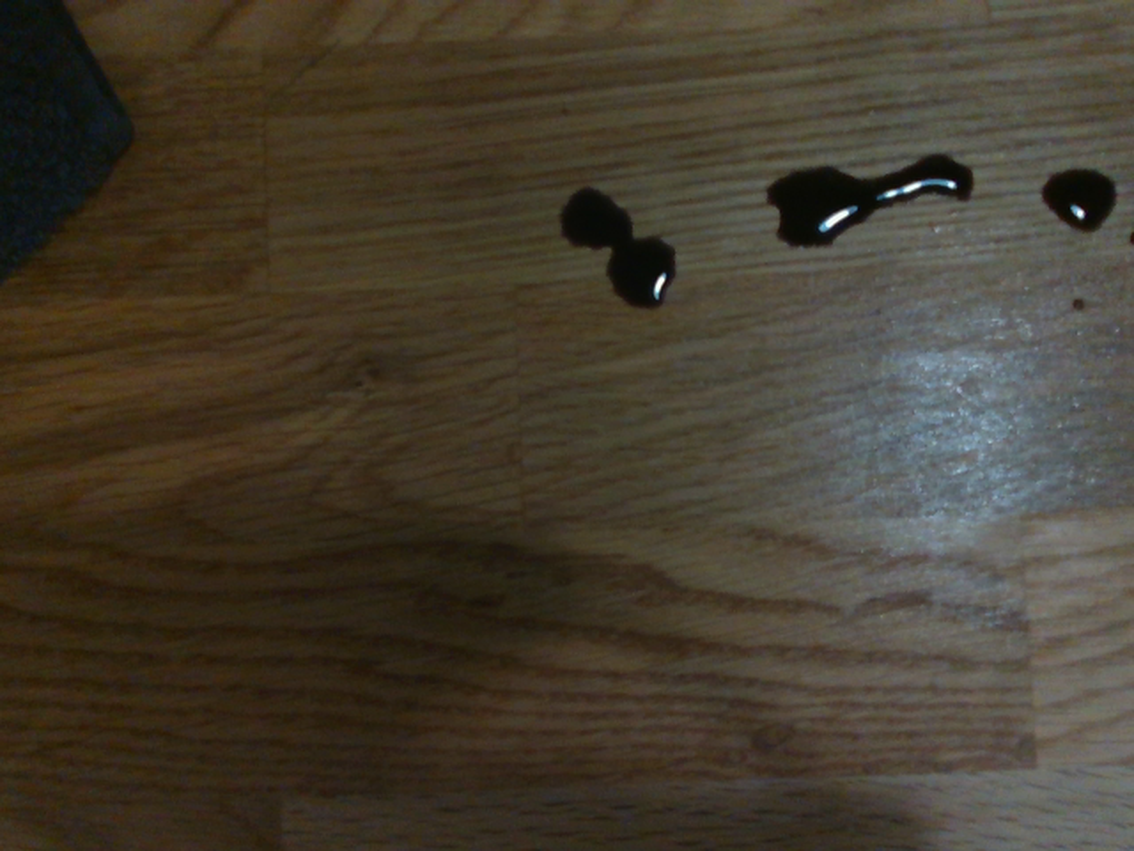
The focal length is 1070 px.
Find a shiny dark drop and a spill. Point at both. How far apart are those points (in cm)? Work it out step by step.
Shiny dark drop: at (1081, 194), depth ≈ 21.0 cm
Spill: at (821, 202), depth ≈ 21.0 cm
Difference in the image plane ≈ 5.0 cm
Depth difference = 21.0 − 21.0 = 0.0 cm
Straight-line distance = √(difference in the image plane² + depth difference²) = √(5.0² + 0.0²) = 5.0 cm
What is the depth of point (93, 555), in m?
0.21
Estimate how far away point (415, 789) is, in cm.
20.6
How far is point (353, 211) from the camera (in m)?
0.21
